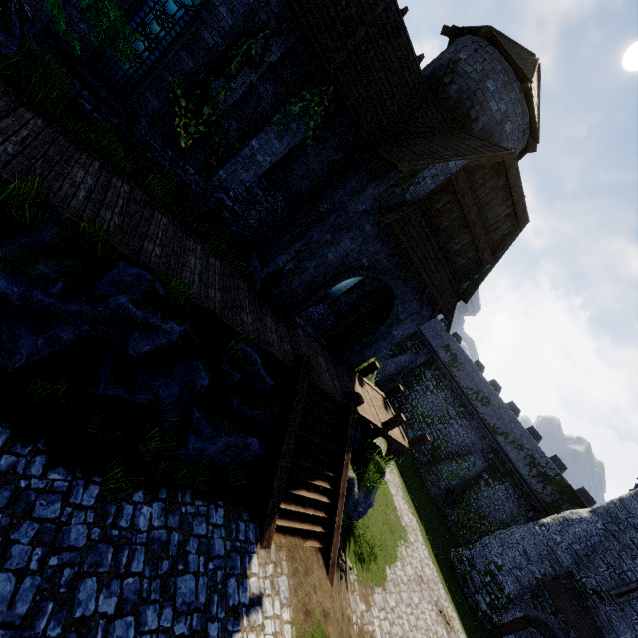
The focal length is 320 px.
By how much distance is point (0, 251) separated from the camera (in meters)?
4.55

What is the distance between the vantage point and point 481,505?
2759 centimetres

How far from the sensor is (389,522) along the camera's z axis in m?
18.3

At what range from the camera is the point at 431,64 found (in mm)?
13180

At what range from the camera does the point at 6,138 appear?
5.48 m

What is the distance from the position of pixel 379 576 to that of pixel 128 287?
632 inches

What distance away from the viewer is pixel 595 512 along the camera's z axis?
21.5 metres

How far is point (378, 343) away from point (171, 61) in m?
11.8

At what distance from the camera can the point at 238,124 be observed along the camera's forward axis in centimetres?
1012

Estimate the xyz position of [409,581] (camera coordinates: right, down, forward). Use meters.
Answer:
(4.58, 13.34, 16.20)

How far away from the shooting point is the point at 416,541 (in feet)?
65.1

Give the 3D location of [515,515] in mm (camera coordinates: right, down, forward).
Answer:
(16066, 16066, 26031)

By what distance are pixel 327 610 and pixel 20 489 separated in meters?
7.91

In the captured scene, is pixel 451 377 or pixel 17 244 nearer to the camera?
pixel 17 244

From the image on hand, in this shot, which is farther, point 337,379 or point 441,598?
point 441,598

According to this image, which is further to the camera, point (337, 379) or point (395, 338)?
point (395, 338)

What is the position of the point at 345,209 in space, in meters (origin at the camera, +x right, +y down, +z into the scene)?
(0.85, -3.50, 10.23)

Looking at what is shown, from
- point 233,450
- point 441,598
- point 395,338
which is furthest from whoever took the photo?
point 441,598

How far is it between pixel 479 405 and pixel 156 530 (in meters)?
32.3

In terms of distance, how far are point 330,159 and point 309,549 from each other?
12413 millimetres

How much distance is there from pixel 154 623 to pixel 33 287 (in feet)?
17.8

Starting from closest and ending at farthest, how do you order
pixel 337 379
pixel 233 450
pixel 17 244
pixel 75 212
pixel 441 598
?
1. pixel 17 244
2. pixel 75 212
3. pixel 233 450
4. pixel 337 379
5. pixel 441 598

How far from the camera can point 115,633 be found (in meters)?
4.48
